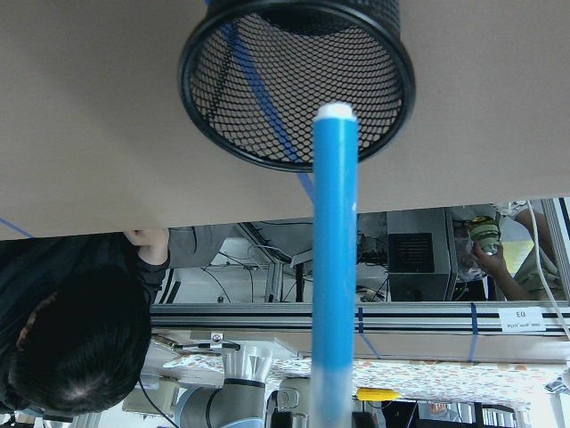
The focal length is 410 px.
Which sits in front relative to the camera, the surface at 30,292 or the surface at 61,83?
The surface at 61,83
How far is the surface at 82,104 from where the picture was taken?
33.0 centimetres
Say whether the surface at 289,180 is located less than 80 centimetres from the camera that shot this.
Yep
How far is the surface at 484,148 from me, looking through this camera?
32.8 centimetres
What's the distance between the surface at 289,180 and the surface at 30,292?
70.6 centimetres
